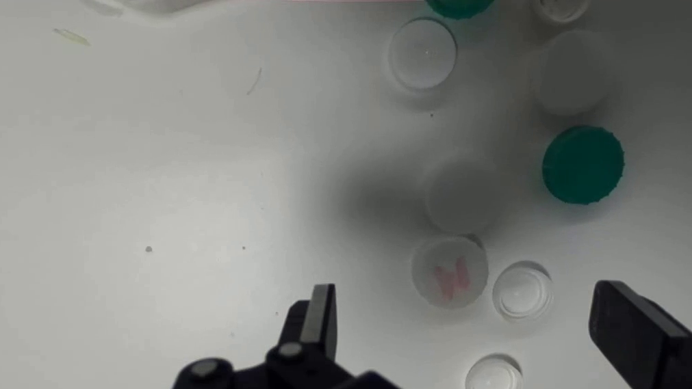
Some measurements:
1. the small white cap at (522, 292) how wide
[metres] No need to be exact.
Around 0.03 m
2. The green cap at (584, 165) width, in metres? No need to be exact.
Around 0.04 m
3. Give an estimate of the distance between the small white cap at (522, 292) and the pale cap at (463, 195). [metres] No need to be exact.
Around 0.06 m
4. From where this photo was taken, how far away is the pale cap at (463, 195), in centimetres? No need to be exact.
Around 24 cm
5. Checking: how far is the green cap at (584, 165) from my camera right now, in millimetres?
Around 238 mm
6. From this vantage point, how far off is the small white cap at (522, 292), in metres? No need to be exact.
Around 0.26 m
